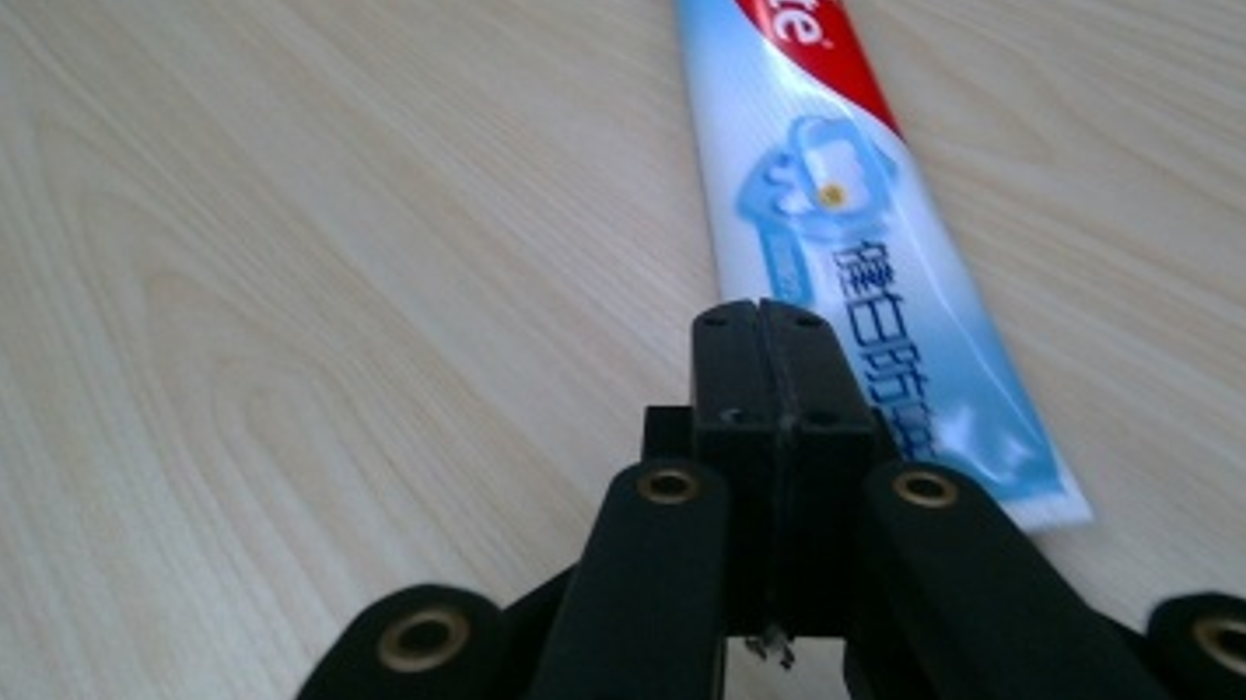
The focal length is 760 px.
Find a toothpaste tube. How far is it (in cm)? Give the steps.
Location: (824, 225)
Opposite edges: (723, 276), (921, 181)
Size in the image = sqrt((921 - 723)**2 + (276 - 181)**2) = 220 px
Real size ~ 4.4 cm
Distance from the camera = focal length * real size / size in the image = 760 * 4.4 / 220 = 15.2 cm
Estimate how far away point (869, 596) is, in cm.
7.0
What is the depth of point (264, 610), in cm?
14.1
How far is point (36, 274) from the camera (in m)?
0.194
